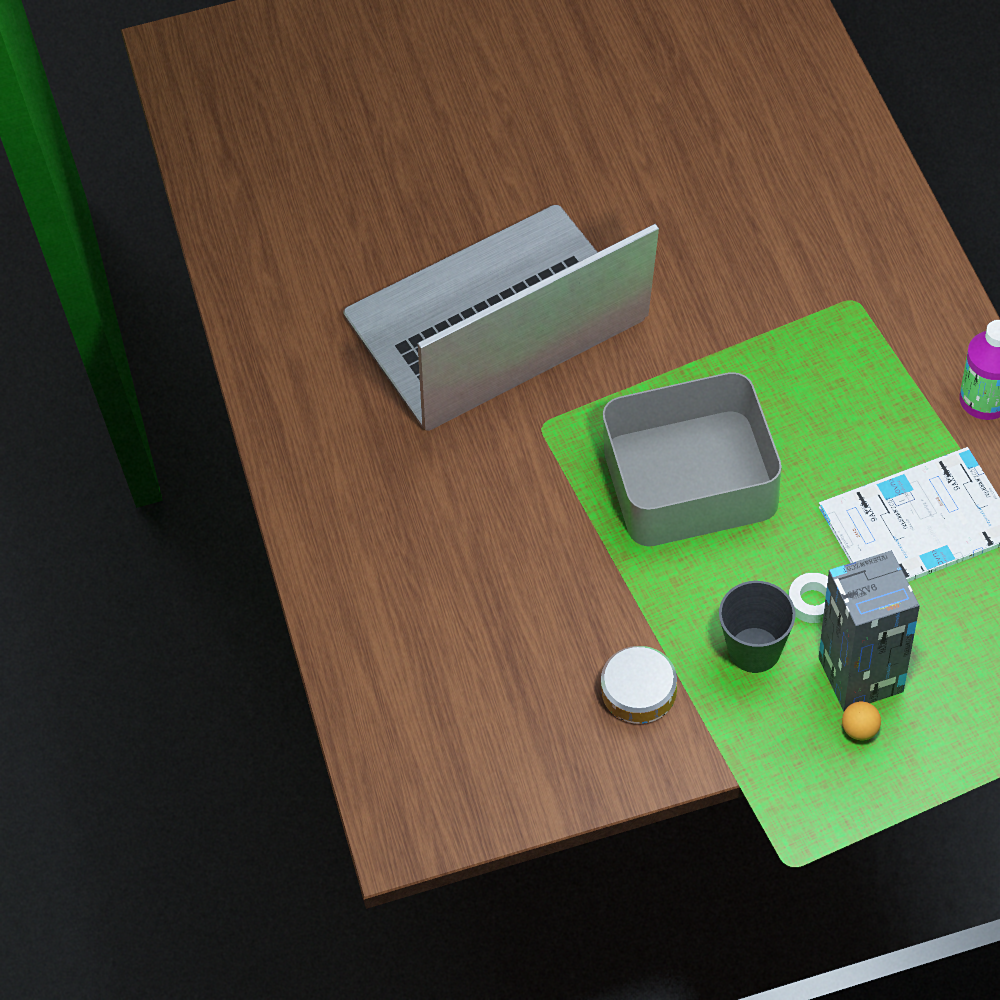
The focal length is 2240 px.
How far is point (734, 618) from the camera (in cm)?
254.4
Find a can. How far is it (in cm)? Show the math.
Pixel: (639, 684)
Edge pixels: (639, 646), (639, 723)
Apparent size = 723 - 646 = 77 px
Actual size ≈ 8.8 cm
Depth = focal length · actual size / apparent size = 2240 · 8.8 / 77 = 256.0 cm
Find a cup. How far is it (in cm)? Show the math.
Pixel: (756, 624)
Edge pixels: (735, 664), (769, 583)
Apparent size = √((769 - 735)² + (664 - 583)²) = 88 px
Actual size ≈ 9.9 cm
Depth = focal length · actual size / apparent size = 2240 · 9.9 / 88 = 252.0 cm
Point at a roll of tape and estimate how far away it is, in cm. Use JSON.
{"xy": [804, 586], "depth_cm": 258.5}
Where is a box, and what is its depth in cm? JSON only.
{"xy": [868, 629], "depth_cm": 236.4}
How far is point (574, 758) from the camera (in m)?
2.50
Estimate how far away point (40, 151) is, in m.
2.91
